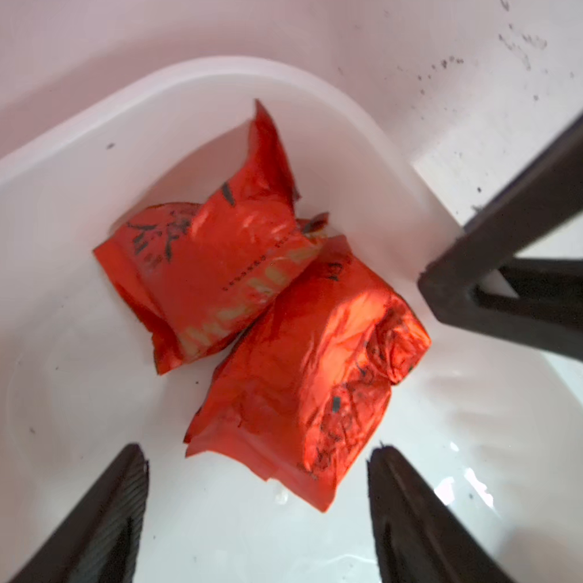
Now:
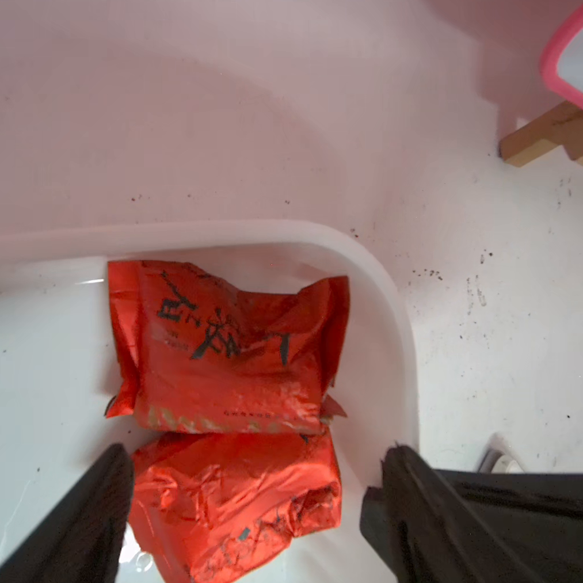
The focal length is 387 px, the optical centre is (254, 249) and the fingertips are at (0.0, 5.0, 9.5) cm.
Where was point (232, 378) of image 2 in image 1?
[206, 252]
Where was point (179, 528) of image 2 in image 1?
[268, 432]
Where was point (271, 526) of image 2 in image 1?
[360, 382]
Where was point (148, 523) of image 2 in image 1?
[251, 445]
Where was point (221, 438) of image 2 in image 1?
[258, 327]
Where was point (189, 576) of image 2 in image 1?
[308, 473]
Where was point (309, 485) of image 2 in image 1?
[369, 320]
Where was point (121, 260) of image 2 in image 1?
[102, 243]
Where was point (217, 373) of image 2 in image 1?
[194, 258]
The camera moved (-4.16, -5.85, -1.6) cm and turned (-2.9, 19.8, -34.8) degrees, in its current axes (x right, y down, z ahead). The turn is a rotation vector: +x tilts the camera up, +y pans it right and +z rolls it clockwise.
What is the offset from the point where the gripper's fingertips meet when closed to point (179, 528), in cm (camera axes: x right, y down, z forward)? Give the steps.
In image 1: (268, 432)
Lens distortion: small
Corrected for the turn = (268, 432) rotated by (2.9, -19.8, 34.8) degrees = (27, 358)
Disparity in y = 358 - 528 = -170 px
Pixels from centre = 358 - 249 = 109 px
Depth = (focal length × move down - pixels from centre × move ahead) / disparity = (387 × (-5.85) - 109 × (-1.6)) / (-170) = (-2263.95 - (-174.4)) / (-170) = -2089.55 / (-170) = 12.3 cm
Right of the camera ≈ -2.4 cm
Down from the camera ≈ 8.3 cm
Offset = (right, down, depth) - fingertips = (-2.4, 8.3, 12.3) - (0.0, 5.0, 9.5) = (-2.4, 3.3, 2.8) cm
Between the fingers? no
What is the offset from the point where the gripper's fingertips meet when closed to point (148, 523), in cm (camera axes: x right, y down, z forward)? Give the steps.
In image 1: (251, 445)
Lens distortion: small
Corrected for the turn = (251, 445) rotated by (2.9, -19.8, 34.8) degrees = (1, 361)
Disparity in y = 361 - 523 = -162 px
Pixels from centre = 361 - 249 = 112 px
Depth = (focal length × move down - pixels from centre × move ahead) / disparity = (387 × (-5.85) - 112 × (-1.6)) / (-162) = (-2263.95 - (-179.2)) / (-162) = -2084.75 / (-162) = 12.9 cm
Right of the camera ≈ -3.5 cm
Down from the camera ≈ 8.6 cm
Offset = (right, down, depth) - fingertips = (-3.5, 8.6, 12.9) - (0.0, 5.0, 9.5) = (-3.5, 3.6, 3.4) cm
Between the fingers? no
